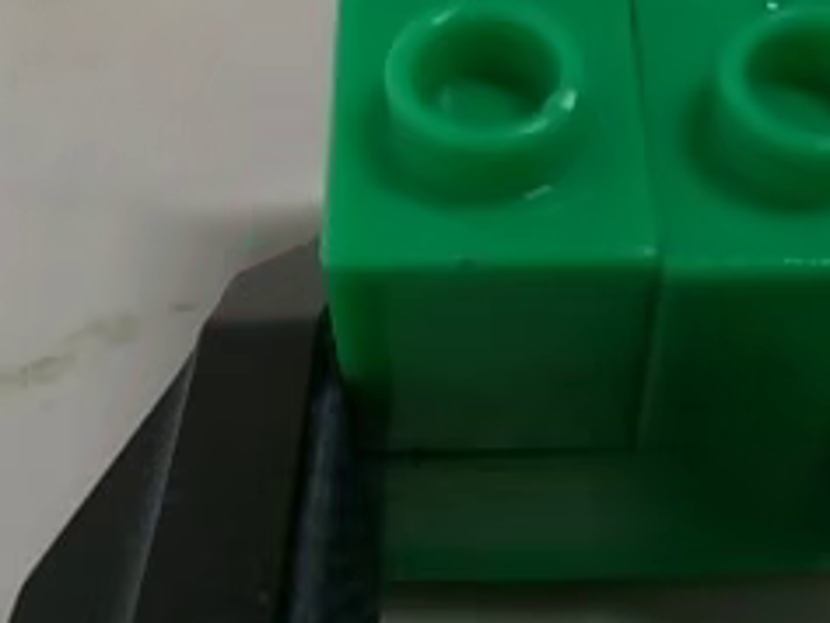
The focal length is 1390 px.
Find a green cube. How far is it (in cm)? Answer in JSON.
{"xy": [488, 232], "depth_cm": 7.0}
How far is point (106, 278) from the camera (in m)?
0.108
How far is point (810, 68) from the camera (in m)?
0.075
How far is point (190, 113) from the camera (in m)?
0.118
